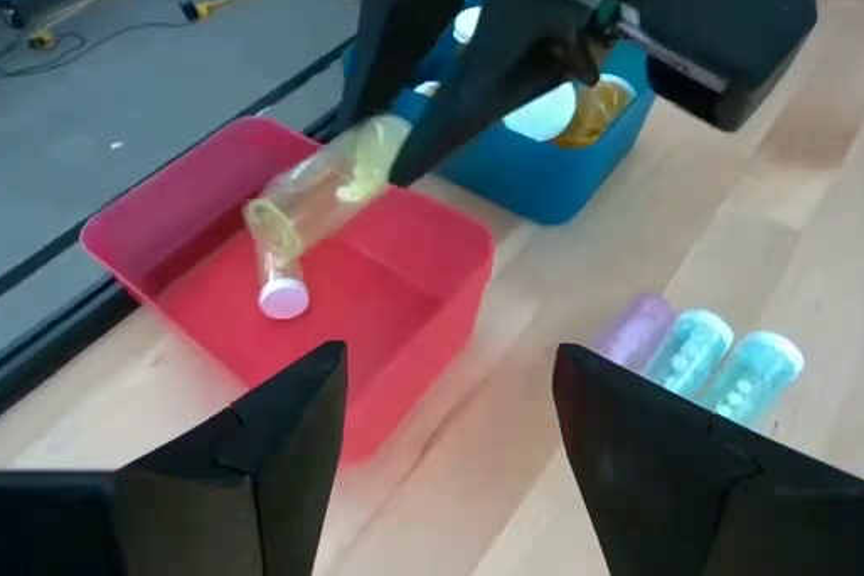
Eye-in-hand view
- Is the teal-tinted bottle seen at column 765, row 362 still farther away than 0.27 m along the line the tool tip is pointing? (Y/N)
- N
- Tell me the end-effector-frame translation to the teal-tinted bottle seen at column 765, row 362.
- 0.160 m right; 0.068 m down; 0.130 m forward
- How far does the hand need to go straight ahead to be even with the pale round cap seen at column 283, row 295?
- Approx. 0.184 m
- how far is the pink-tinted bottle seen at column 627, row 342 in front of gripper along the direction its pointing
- Approx. 0.143 m
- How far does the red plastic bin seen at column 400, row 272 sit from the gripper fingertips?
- Approx. 0.225 m
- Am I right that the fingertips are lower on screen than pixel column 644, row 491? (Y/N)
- N
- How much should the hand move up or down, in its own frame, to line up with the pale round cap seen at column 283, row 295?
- 0.056 m down
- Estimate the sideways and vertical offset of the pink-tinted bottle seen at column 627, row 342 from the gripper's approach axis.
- 0.099 m right; 0.065 m down
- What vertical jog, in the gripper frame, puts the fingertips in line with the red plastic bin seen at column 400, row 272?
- 0.054 m down
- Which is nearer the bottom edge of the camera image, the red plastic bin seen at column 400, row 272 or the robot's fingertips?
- The robot's fingertips
